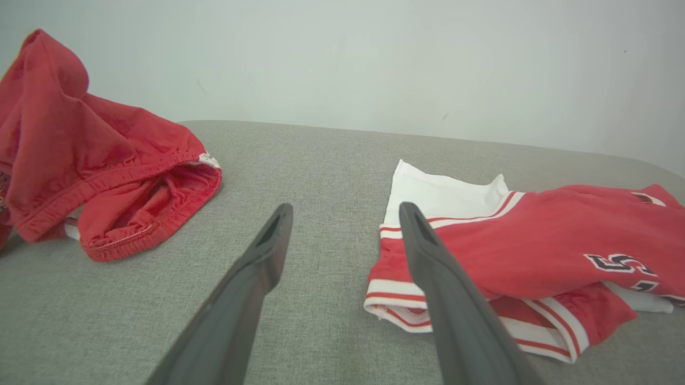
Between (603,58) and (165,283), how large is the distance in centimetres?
92.9

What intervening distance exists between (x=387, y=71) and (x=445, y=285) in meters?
0.631

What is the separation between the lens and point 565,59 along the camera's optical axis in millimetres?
579

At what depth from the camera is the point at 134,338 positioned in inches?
6.77

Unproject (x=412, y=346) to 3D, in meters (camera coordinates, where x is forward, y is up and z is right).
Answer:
(0.181, -0.098, 0.048)

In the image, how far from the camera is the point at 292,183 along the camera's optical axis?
307 millimetres

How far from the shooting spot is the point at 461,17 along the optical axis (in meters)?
0.542

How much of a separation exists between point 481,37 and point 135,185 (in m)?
0.691

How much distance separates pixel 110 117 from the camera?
237mm

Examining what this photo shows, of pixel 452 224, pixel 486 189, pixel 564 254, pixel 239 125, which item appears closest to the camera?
pixel 564 254

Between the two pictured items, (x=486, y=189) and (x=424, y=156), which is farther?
(x=424, y=156)

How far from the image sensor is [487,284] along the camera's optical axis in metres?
0.167

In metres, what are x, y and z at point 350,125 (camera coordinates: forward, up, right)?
(0.673, 0.206, 0.018)

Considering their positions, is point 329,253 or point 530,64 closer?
point 329,253

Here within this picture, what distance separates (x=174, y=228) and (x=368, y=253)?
180mm

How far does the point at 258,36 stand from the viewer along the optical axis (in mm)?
564

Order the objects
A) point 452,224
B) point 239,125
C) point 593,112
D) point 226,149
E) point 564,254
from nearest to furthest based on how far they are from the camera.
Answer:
1. point 564,254
2. point 452,224
3. point 226,149
4. point 239,125
5. point 593,112

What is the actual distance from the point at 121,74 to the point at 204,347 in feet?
2.713

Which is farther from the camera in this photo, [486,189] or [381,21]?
[381,21]

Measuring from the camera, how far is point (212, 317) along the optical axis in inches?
2.47

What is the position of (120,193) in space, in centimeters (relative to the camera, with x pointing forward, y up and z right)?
(22.5, 1.1, -19.8)

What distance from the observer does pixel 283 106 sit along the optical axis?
0.647 meters

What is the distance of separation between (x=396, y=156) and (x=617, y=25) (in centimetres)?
64.7
